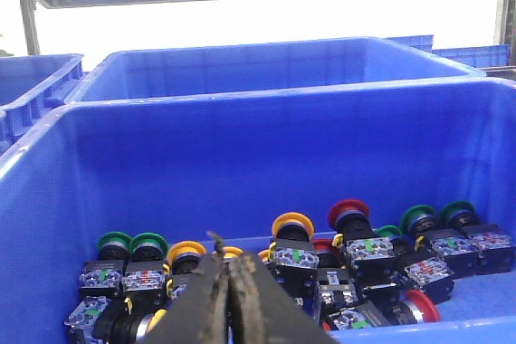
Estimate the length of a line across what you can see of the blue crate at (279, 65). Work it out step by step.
Physical size ≈ 41.8 cm
Edges: (87, 76), (438, 58)
Size in pixels = √((438 - 87)² + (76 - 58)²) = 351 px
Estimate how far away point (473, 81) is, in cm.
42.3
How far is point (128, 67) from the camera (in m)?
0.71
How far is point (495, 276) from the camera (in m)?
0.41
